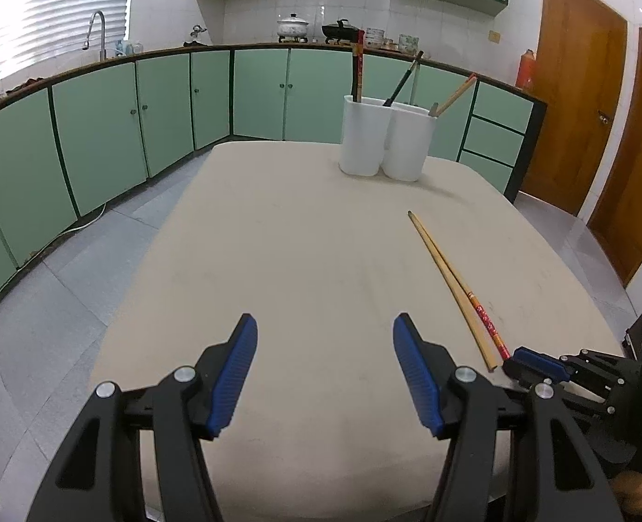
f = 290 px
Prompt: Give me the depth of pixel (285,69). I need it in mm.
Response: 1595 mm

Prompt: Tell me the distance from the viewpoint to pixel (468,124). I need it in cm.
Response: 141.4 cm

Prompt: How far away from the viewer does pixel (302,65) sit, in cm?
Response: 154.1 cm

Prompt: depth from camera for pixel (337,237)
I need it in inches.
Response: 12.5 in

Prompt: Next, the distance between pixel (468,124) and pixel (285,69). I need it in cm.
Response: 124.6 cm

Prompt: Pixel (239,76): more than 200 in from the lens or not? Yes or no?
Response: no

